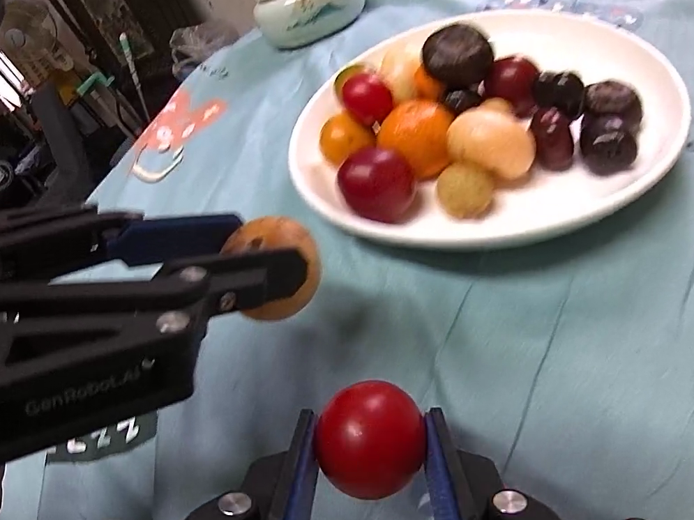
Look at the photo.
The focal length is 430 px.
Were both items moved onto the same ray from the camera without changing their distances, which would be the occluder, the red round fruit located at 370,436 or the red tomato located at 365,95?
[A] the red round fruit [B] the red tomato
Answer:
A
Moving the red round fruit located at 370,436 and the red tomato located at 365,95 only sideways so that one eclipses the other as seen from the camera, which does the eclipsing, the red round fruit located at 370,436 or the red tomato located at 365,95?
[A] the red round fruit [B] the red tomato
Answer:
A
